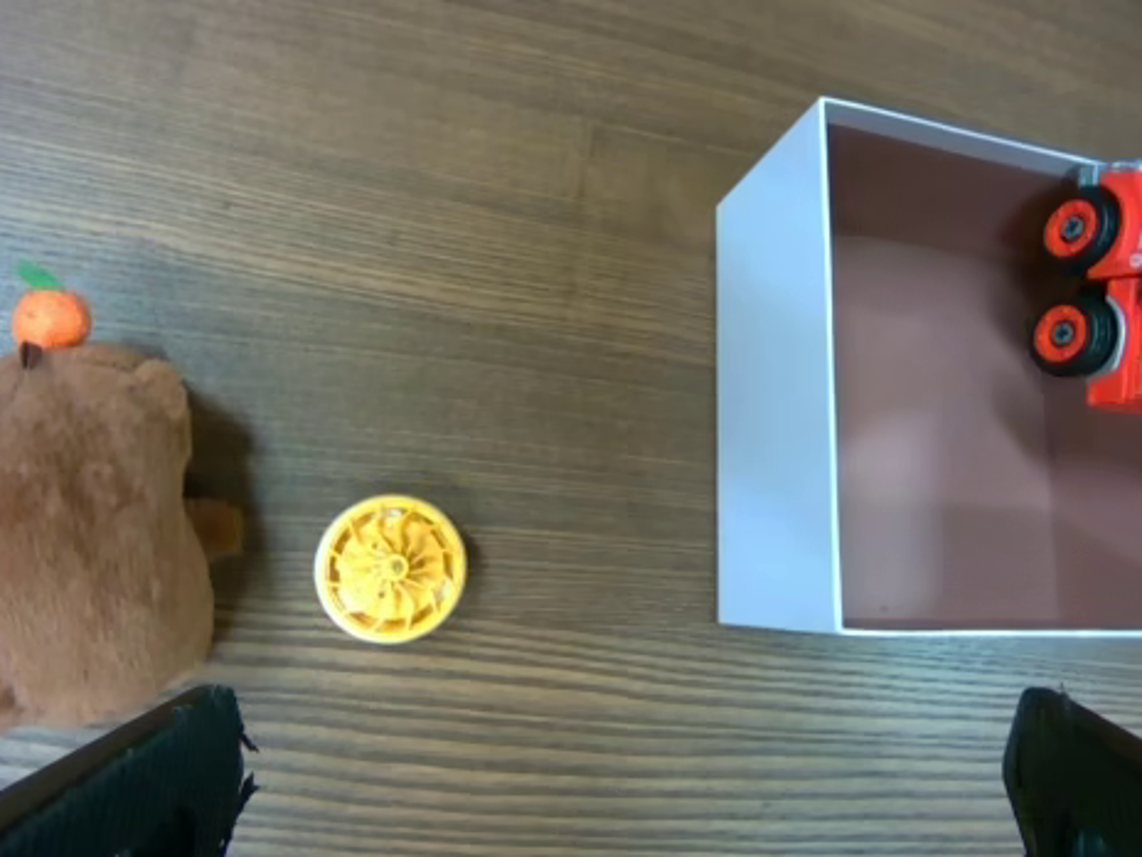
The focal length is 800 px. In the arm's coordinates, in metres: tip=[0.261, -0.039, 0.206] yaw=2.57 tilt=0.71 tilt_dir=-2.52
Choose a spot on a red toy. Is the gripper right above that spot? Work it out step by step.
Red toy: at (1138, 210)
Going straight down, the gripper lands at: (448, 639)
Error right in the image ≈ 0.247 m
Error up in the image ≈ 0.166 m
Image right, in the arm's axes = (cos(yaw), sin(yaw)) = (cos(2.57), sin(2.57)) = (-0.841, 0.541)
Image up, in the arm's axes = (-sin(yaw), cos(yaw)) = (-0.541, -0.841)
Move = error right × image right + error up × image up = 0.247 × (-0.841, 0.541) + 0.166 × (-0.541, -0.841) = (-0.298, -0.006) m
Target = tip + move = (0.261, -0.039) + (-0.298, -0.006) = (-0.037, -0.045) m
Length of the move = √((-0.298)² + (-0.006)²) = 0.298 m
Lined up (within 0.02 m)? 0.298 ≥ 0.02, so no
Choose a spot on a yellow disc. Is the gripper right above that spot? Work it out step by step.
Yellow disc: at (390, 552)
Going straight down, the gripper lands at: (448, 639)
Error right in the image ≈ -0.024 m
Error up in the image ≈ 0.031 m
Image right, in the arm's axes = (cos(yaw), sin(yaw)) = (cos(2.57), sin(2.57)) = (-0.841, 0.541)
Image up, in the arm's axes = (-sin(yaw), cos(yaw)) = (-0.541, -0.841)
Move = error right × image right + error up × image up = -0.024 × (-0.841, 0.541) + 0.031 × (-0.541, -0.841) = (0.003, -0.039) m
Target = tip + move = (0.261, -0.039) + (0.003, -0.039) = (0.264, -0.078) m
Length of the move = √(0.003² + (-0.039)²) = 0.039 m
Lined up (within 0.02 m)? 0.039 ≥ 0.02, so no
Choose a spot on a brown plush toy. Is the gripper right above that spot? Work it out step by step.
Brown plush toy: at (45, 543)
Going straight down, the gripper lands at: (448, 639)
Error right in the image ≈ -0.108 m
Error up in the image ≈ 0.028 m
Image right, in the arm's axes = (cos(yaw), sin(yaw)) = (cos(2.57), sin(2.57)) = (-0.841, 0.541)
Image up, in the arm's axes = (-sin(yaw), cos(yaw)) = (-0.541, -0.841)
Move = error right × image right + error up × image up = -0.108 × (-0.841, 0.541) + 0.028 × (-0.541, -0.841) = (0.076, -0.082) m
Target = tip + move = (0.261, -0.039) + (0.076, -0.082) = (0.337, -0.121) m
Length of the move = √(0.076² + (-0.082)²) = 0.112 m
Lined up (within 0.02 m)? 0.112 ≥ 0.02, so no
